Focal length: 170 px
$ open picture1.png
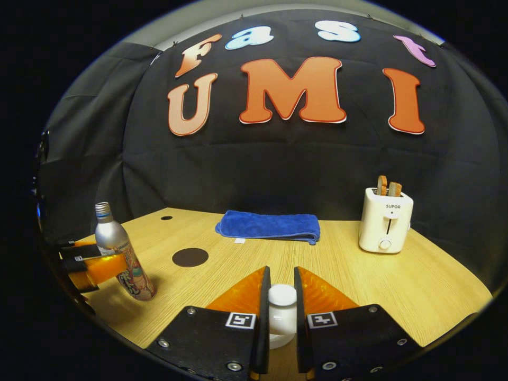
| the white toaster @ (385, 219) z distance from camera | 29.5 centimetres. |
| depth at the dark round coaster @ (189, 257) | 39.6 centimetres. |
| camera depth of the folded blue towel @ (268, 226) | 55.2 centimetres. |
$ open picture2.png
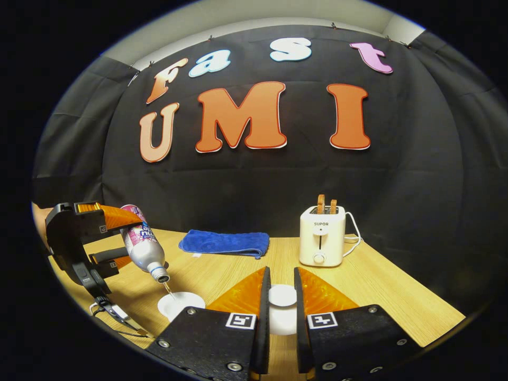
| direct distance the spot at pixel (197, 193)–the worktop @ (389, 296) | 75.6 centimetres. |
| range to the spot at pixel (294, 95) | 53.0 centimetres. |
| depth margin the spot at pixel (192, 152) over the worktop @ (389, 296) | 48.7 centimetres. |
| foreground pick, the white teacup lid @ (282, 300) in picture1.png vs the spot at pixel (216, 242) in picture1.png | The white teacup lid @ (282, 300) in picture1.png. |
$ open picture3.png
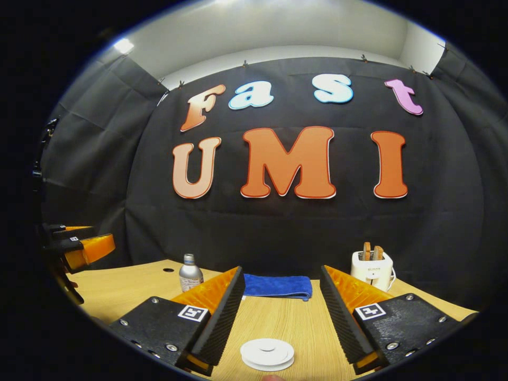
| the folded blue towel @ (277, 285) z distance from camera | 53.4 centimetres. |
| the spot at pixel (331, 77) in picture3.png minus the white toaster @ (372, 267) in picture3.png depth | 30.4 centimetres. |
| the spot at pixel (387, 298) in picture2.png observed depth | 18.5 centimetres. |
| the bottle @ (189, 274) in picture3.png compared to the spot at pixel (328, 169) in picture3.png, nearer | The bottle @ (189, 274) in picture3.png. |
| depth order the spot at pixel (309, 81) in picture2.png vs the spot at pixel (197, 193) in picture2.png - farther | The spot at pixel (197, 193) in picture2.png. |
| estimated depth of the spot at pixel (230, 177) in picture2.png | 65.5 centimetres. |
